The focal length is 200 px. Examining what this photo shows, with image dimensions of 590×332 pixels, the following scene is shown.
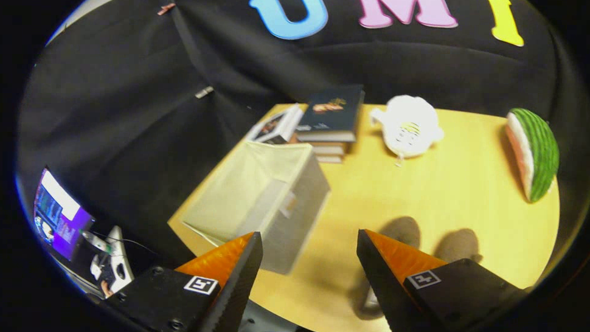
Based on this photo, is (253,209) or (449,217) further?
(253,209)

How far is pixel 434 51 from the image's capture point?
0.452 metres

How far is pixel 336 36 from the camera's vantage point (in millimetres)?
587

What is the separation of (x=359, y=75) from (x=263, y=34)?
0.476 m

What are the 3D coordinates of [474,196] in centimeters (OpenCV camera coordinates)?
(38.1, 8.5, 29.3)

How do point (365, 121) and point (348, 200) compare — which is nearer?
point (348, 200)

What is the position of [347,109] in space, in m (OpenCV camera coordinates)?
(0.140, -0.173, 0.502)

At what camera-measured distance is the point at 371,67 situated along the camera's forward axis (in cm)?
64.0

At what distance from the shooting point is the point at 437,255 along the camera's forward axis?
0.260 m

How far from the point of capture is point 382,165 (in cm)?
47.0

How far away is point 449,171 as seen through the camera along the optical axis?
36.8 cm

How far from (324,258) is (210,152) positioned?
976 millimetres

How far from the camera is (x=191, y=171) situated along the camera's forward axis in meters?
1.034

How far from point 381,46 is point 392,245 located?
2.455ft

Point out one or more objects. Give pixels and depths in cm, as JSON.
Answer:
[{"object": "dark hardcover book", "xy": [333, 110], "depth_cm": 52.5}]

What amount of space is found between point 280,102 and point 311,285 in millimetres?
946

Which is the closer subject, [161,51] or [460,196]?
[460,196]

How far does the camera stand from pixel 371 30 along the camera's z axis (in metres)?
0.510
